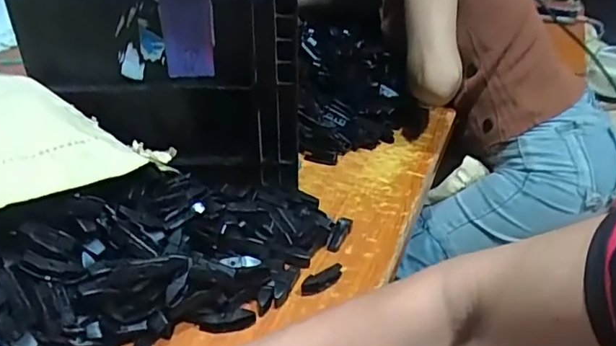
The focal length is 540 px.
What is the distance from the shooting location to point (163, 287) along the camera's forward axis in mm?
484

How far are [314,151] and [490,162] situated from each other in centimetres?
29.1

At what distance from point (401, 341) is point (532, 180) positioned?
54.0 cm

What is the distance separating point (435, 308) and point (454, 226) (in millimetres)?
520

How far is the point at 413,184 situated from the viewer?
0.714m

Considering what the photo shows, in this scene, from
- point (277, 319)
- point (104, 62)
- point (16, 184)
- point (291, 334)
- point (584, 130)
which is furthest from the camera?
point (584, 130)

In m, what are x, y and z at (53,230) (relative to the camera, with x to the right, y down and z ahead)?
(-0.235, 0.053, 0.493)

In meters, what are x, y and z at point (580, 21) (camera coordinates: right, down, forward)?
(0.632, -0.352, 1.282)

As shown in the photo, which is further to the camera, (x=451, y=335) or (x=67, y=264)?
(x=67, y=264)

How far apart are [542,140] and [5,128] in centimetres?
68.3

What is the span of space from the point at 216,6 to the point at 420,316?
397 millimetres

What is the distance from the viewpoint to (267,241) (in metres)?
0.574

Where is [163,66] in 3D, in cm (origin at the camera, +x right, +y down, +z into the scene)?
(-16.2, -11.9, 60.9)

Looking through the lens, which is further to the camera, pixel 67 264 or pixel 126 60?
pixel 126 60

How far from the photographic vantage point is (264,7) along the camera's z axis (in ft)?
1.841

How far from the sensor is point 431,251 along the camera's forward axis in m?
0.824

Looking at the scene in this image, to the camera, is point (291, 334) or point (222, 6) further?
point (222, 6)

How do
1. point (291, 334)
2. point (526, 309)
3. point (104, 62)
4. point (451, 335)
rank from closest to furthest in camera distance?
1. point (526, 309)
2. point (451, 335)
3. point (291, 334)
4. point (104, 62)

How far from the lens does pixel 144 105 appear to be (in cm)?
63.0

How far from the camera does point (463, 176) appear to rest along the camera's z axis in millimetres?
853

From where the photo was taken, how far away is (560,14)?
129.0 cm

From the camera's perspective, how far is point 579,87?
96.4 cm

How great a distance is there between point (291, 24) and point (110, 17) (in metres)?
0.193
